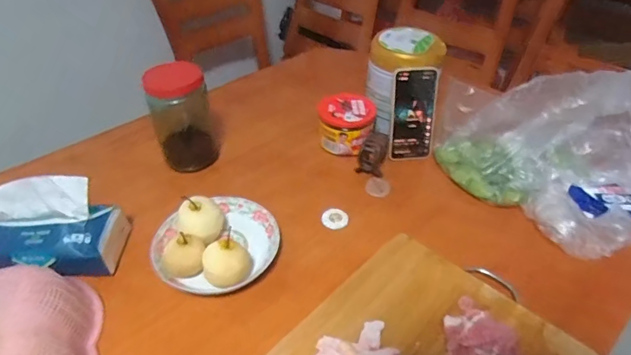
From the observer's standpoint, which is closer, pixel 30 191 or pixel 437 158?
pixel 30 191

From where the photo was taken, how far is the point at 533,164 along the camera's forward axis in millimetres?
678

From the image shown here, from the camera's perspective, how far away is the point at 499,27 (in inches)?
54.05

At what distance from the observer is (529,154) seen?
26.79 inches

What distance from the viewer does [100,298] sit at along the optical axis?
56.6 centimetres

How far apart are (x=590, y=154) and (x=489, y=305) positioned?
301 mm

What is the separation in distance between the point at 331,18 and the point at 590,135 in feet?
4.024

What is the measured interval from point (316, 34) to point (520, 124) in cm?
111.8

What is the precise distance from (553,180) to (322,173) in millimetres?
363

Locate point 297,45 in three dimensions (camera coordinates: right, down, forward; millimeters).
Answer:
(-69, -523, 1722)

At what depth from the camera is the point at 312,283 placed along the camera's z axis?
1.995 ft

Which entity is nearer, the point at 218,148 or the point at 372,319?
the point at 372,319

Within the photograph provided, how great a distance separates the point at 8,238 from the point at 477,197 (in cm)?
67.7

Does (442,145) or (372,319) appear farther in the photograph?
(442,145)

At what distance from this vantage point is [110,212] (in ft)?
1.999

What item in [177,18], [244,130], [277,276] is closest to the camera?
[277,276]

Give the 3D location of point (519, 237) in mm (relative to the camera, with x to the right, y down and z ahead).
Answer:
(302, 89, 645)

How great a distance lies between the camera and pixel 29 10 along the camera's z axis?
1.260 m

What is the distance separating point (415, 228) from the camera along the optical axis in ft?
2.183

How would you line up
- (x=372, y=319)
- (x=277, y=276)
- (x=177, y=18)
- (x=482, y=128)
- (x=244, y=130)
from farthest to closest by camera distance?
(x=177, y=18) > (x=244, y=130) > (x=482, y=128) > (x=277, y=276) > (x=372, y=319)

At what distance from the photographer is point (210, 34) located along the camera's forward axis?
1512 mm

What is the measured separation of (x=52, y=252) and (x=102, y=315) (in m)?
0.105

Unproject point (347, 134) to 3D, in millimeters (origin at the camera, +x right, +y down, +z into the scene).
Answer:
(57, -75, 760)
